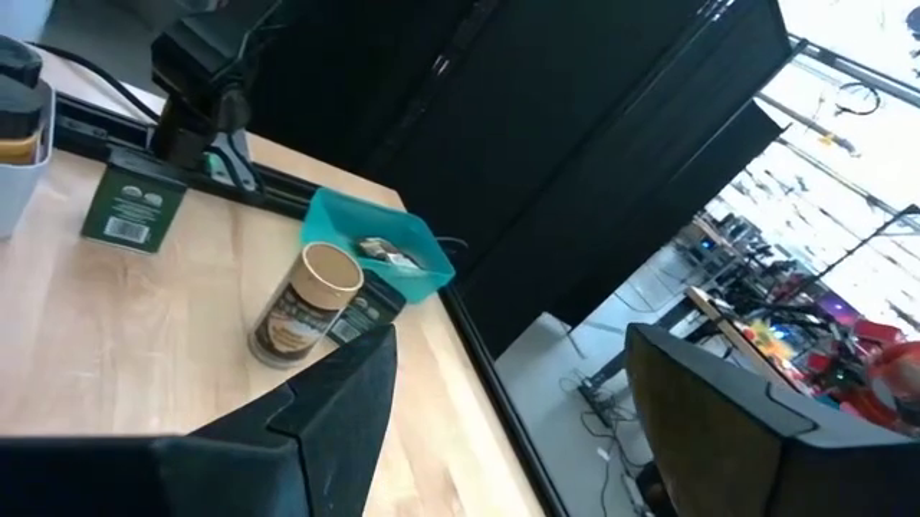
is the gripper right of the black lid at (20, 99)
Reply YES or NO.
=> YES.
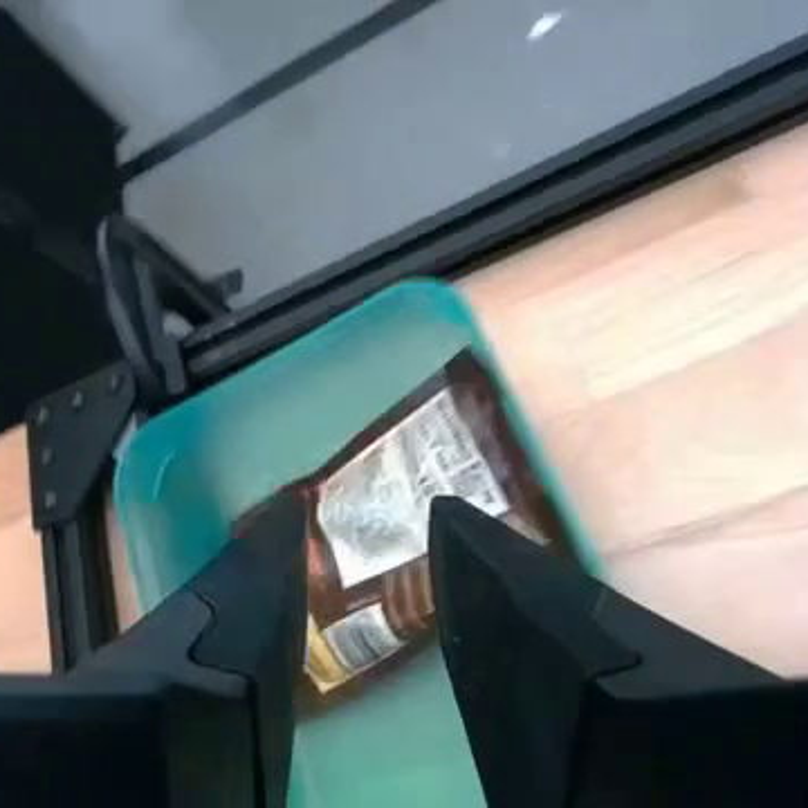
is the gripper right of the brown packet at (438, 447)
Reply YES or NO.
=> NO.
